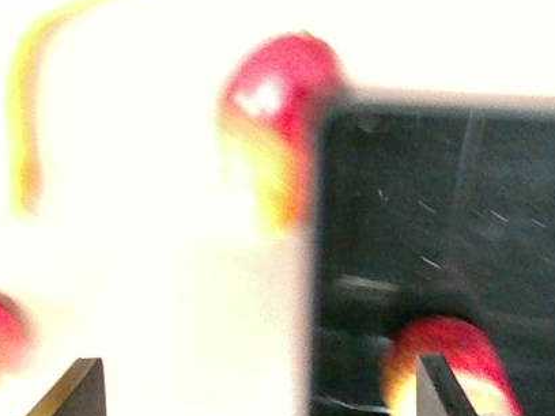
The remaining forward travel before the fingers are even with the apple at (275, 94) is 95mm.
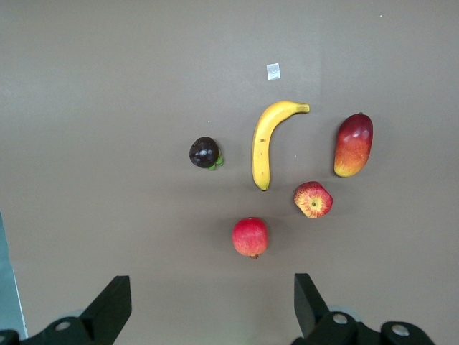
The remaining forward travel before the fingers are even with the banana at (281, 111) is 383mm.
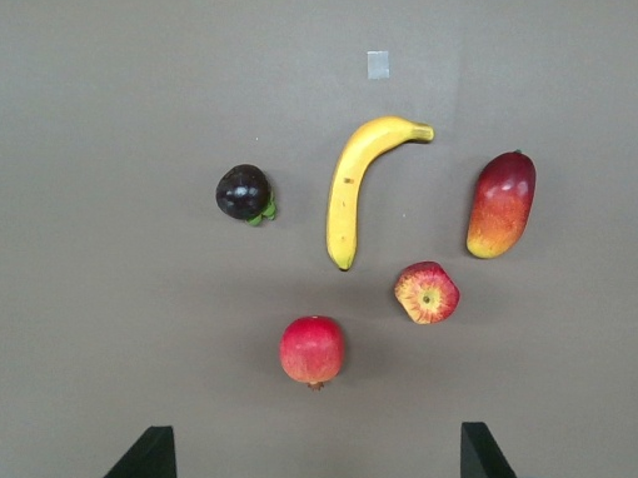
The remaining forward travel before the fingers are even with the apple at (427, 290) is 372mm.
